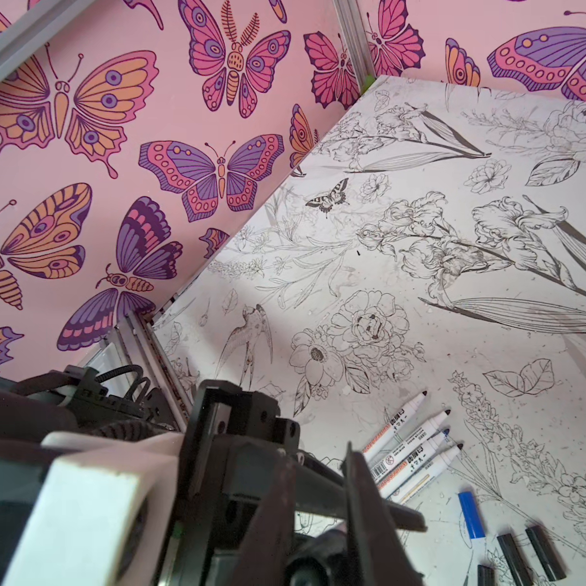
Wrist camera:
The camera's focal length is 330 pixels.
- If this photo were printed on thin paper, held up to a light and viewed from the back, on which side would the blue cap @ (469, 505) be: left or right?
- left
- To get the blue cap @ (469, 505) centred in the shot as soon as possible, should the camera turn left or right?
- right
